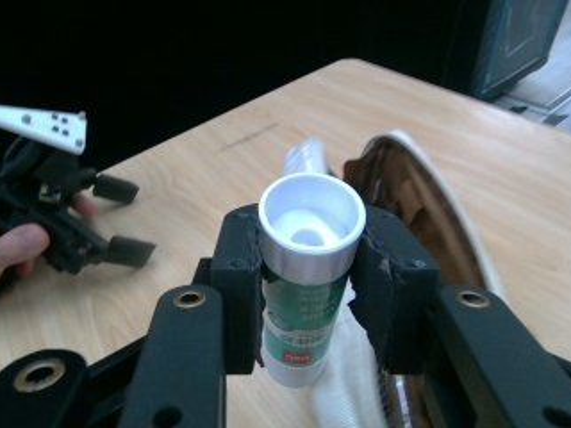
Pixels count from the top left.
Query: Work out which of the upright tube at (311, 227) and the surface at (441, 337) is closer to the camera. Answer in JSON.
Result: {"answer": "surface at (441, 337)"}
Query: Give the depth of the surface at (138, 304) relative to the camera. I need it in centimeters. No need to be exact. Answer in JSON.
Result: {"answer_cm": 31}
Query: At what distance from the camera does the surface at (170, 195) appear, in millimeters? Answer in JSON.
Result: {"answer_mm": 410}
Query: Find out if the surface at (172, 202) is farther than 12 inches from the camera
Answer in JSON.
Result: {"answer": true}
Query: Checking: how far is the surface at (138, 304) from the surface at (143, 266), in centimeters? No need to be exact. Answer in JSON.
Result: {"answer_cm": 4}
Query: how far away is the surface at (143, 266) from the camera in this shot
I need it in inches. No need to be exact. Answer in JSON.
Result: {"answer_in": 13}
